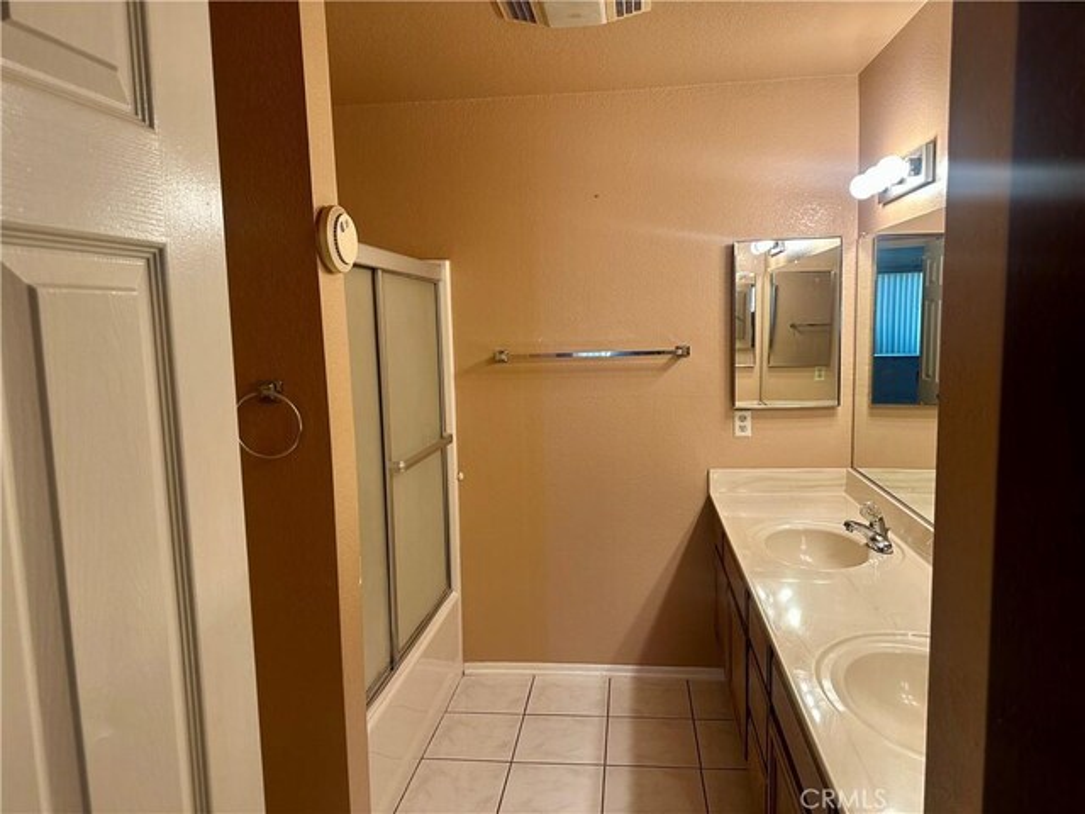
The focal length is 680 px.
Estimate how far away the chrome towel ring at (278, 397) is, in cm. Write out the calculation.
Edge pixels: (271, 380), (270, 461)
Real span: about 19.2 cm
Apparent span = sqrt((271 - 270)^2 + (461 - 380)^2) = 81 px
Depth = focal length * real span / apparent span = 680 * 19.2 / 81 = 161.2 cm
